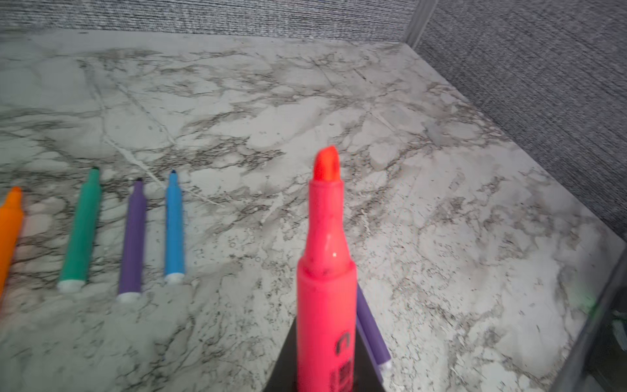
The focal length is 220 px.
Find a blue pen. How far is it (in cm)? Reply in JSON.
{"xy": [175, 251], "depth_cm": 20.3}
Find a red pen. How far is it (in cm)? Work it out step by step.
Pixel: (325, 335)
Edges: (297, 268), (356, 269)
Apparent size = sqrt((356 - 297)^2 + (269 - 268)^2) = 59 px
Physical size ≈ 1.4 cm
Depth = focal length * physical size / apparent size = 220 * 1.4 / 59 = 5.2 cm
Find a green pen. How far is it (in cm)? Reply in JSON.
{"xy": [75, 270], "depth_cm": 17.8}
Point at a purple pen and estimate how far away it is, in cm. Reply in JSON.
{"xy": [129, 289], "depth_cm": 17.8}
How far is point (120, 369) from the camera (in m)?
0.16
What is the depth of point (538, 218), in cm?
39.2
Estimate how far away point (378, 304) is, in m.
0.24
